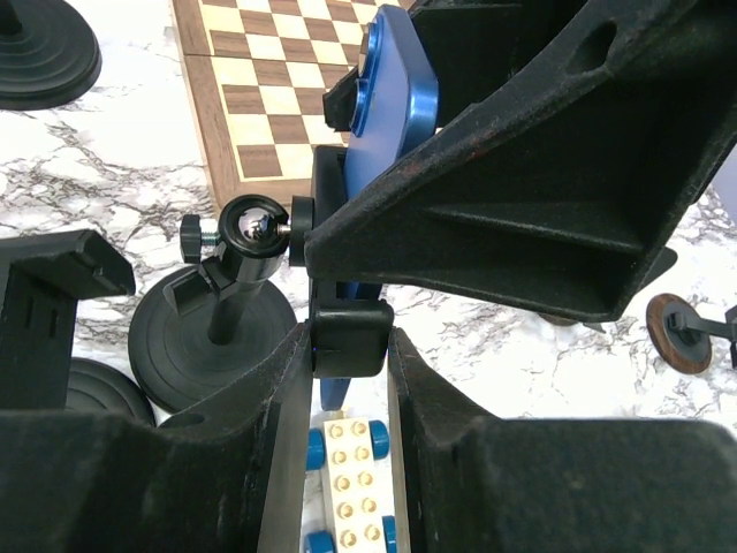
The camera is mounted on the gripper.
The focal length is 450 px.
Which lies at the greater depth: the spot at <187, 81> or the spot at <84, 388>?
Farther: the spot at <187, 81>
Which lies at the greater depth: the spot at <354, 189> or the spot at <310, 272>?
Farther: the spot at <354, 189>
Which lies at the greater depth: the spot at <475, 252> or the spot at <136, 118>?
Farther: the spot at <136, 118>
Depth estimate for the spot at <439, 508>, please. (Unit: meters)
Around 0.052 m.
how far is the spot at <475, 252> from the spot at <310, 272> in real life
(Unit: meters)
They're about 0.043 m apart.
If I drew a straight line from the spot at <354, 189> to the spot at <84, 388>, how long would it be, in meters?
Somewhere around 0.218 m.
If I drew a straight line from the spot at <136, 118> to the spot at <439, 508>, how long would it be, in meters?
About 0.394 m apart.
